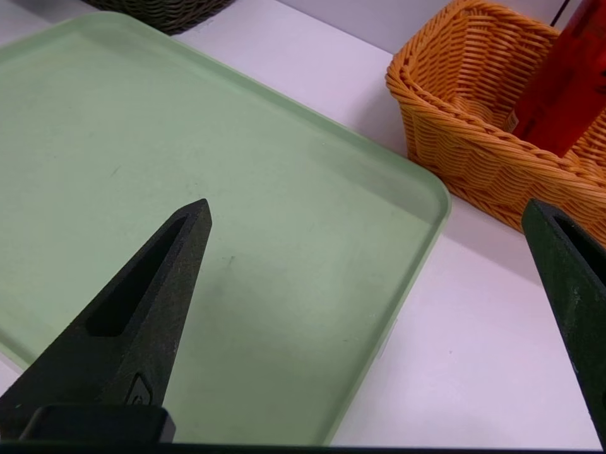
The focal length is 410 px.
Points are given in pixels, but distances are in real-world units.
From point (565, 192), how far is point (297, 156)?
0.19 meters

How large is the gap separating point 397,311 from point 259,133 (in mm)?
185

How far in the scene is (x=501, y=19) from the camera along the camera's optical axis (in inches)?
14.12

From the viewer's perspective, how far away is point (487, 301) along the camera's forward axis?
0.897 ft

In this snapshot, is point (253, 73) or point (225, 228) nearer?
point (225, 228)

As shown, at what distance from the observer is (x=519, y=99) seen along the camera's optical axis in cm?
31.6

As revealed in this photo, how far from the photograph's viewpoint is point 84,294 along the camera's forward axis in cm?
24.4

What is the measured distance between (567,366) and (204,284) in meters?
0.24

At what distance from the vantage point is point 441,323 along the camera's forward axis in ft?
0.85

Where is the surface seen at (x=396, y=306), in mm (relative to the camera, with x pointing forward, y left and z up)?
(256, -60, -51)

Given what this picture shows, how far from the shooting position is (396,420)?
0.22m

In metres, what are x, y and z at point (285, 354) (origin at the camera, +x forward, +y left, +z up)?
(0.236, 0.010, -0.073)

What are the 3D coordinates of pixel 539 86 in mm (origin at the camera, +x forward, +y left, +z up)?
(294, -177, 105)

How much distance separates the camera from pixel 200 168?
0.31 m

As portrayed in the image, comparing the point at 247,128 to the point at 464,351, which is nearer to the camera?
the point at 464,351

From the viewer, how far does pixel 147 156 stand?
314mm

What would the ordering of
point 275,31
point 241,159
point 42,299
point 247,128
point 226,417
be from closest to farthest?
point 226,417 → point 42,299 → point 241,159 → point 247,128 → point 275,31

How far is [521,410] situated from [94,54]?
1.435 feet

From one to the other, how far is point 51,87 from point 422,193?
0.31 meters

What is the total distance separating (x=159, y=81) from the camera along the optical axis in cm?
36.9

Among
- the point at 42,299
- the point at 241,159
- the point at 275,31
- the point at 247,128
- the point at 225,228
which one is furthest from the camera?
the point at 275,31

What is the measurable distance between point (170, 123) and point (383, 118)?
18.8 cm

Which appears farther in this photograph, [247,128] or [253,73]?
[253,73]
